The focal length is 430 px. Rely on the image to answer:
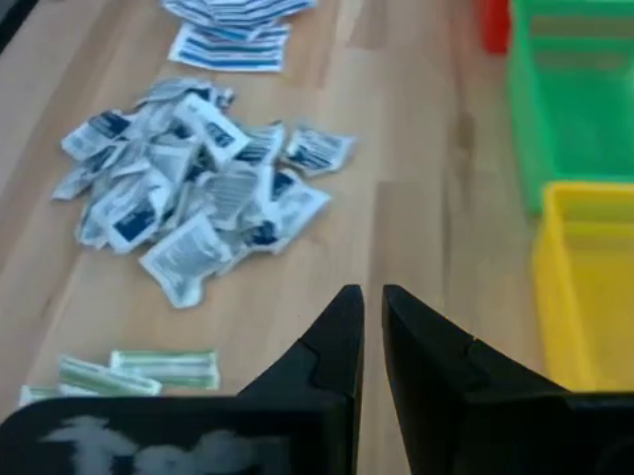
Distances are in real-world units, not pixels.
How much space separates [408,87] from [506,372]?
296 millimetres

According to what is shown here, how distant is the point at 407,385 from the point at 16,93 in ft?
1.276

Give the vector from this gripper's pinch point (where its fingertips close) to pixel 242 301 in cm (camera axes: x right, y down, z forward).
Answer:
(-5.9, 1.8, 14.2)

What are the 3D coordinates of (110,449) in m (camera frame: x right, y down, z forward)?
(-0.017, 0.018, 0.037)

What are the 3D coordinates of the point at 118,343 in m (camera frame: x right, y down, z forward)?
(-0.110, 0.059, 0.244)

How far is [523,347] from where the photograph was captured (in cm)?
22.7

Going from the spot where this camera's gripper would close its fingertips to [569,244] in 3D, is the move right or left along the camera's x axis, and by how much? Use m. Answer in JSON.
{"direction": "right", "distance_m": 0.131}

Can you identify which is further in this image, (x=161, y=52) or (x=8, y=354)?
(x=161, y=52)

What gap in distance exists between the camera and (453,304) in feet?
0.793

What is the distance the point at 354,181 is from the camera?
28.5cm

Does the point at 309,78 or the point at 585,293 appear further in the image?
the point at 309,78

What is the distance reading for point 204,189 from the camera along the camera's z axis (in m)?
0.265

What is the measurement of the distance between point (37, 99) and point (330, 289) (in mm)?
276

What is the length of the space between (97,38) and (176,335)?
0.278m

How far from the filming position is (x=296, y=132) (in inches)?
11.91

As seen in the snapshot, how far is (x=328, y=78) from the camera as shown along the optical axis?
0.333 metres

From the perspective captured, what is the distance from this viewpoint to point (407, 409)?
8.4 cm

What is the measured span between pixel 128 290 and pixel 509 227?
9.16 inches

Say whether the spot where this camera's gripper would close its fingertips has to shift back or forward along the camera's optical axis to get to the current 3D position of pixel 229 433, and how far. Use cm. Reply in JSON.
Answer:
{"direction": "back", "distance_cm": 7.2}

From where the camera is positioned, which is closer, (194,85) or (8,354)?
(8,354)

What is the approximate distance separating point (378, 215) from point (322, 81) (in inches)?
4.99

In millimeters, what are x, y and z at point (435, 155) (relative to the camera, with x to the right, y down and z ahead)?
(81, -56, 292)

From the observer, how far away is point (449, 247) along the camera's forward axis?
258 mm

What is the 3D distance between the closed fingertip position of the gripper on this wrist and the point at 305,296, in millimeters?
144

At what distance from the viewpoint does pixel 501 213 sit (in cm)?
26.7
